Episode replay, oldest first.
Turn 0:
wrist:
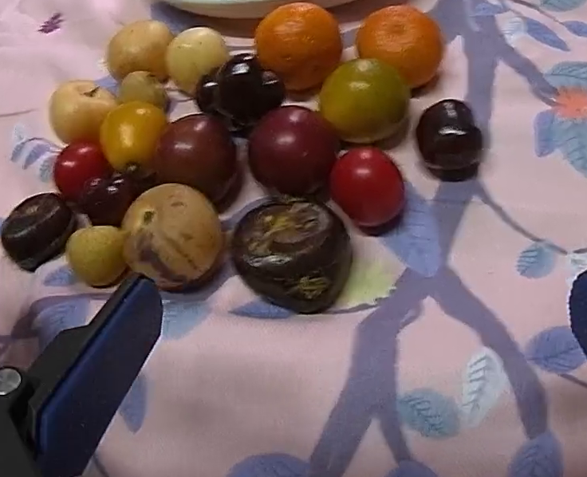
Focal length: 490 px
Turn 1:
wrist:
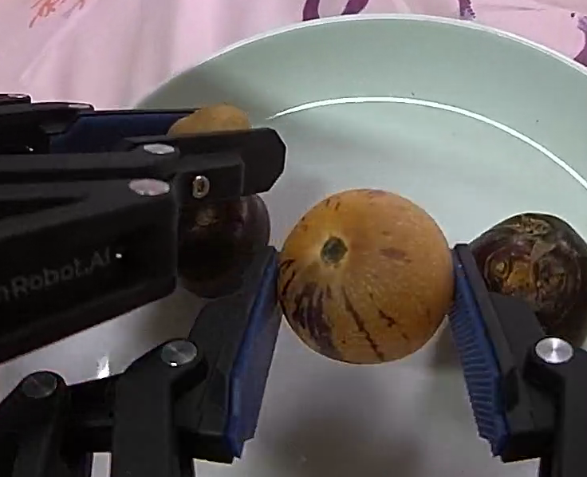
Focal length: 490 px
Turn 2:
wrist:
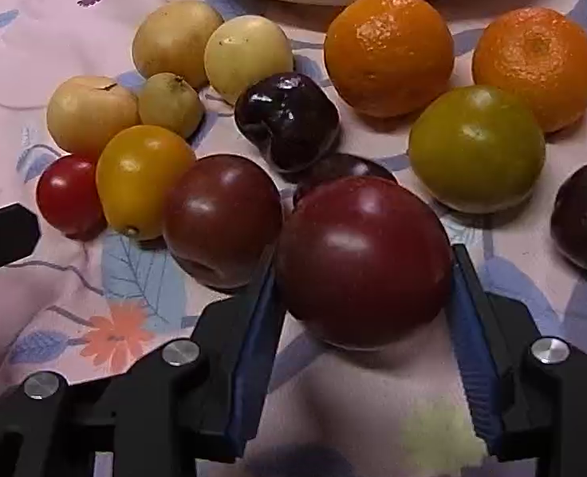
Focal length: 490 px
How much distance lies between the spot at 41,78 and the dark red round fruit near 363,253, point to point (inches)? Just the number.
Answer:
9.8
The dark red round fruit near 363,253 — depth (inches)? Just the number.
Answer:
4.1
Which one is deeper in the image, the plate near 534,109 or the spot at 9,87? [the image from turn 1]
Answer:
spot at 9,87
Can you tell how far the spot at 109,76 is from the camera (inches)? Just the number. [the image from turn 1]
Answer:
10.4
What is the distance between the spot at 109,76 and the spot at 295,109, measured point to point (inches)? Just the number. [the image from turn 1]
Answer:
5.5
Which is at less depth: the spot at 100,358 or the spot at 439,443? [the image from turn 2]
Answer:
spot at 439,443
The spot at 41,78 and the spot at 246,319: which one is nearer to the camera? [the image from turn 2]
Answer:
spot at 246,319
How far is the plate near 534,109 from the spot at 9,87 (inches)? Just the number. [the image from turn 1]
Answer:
13.0
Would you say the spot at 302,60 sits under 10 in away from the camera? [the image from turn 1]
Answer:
Yes
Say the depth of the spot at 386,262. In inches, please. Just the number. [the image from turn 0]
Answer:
7.5
